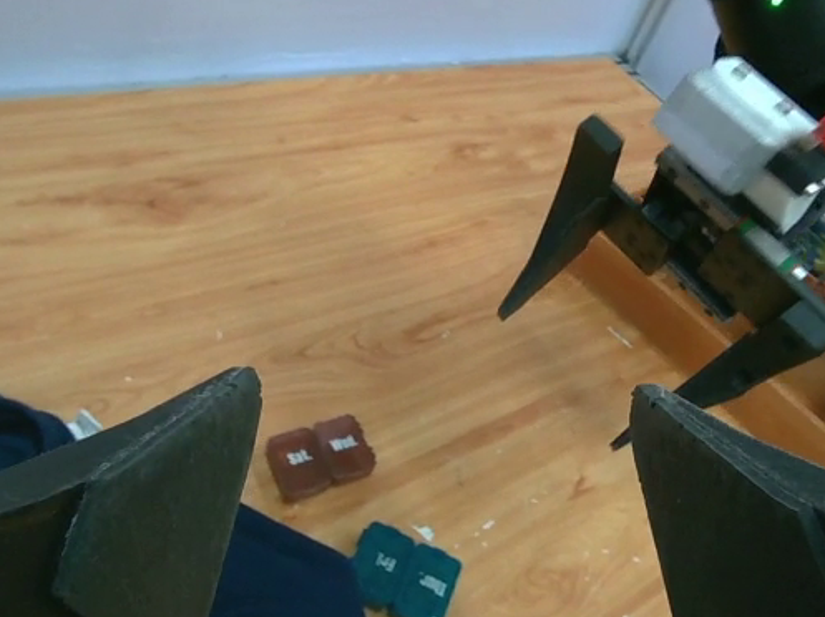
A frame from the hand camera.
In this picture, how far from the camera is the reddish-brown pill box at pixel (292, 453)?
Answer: Around 0.376 m.
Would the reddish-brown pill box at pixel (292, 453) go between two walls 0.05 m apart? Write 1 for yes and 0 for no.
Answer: 1
